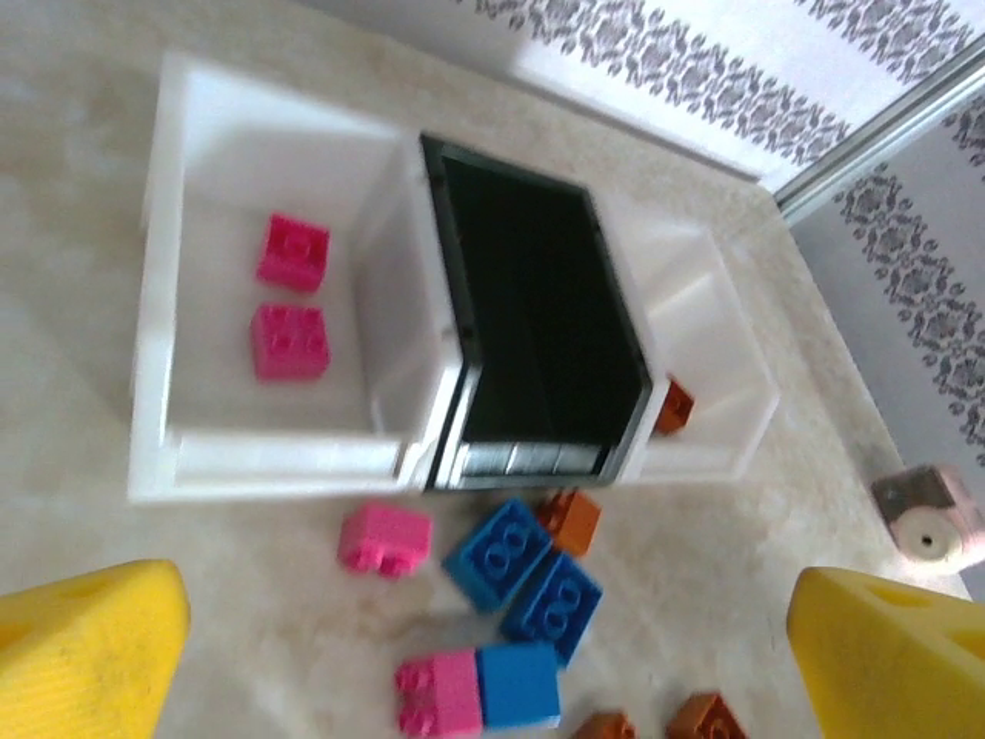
Horizontally, relative to the black tray at 533,294, is the stray magenta brick at 385,541 left or right in the picture?
Answer:
Left
For the stray magenta brick at 385,541, the stationary target, which direction must the orange brick at 573,519 be moved horizontally in the image?
Answer:
Left
Given a 30mm finger opening, is the stray magenta brick at 385,541 too wide? True or false?
Answer:
True
Against the stray magenta brick at 385,541, is the black tray at 533,294 nearer to or farther from the camera? Reply closer or farther.
Answer:
Farther
Compared to the black tray at 533,294, which way vertically is the orange brick at 573,519 in the image, down or up?
Answer:
Down
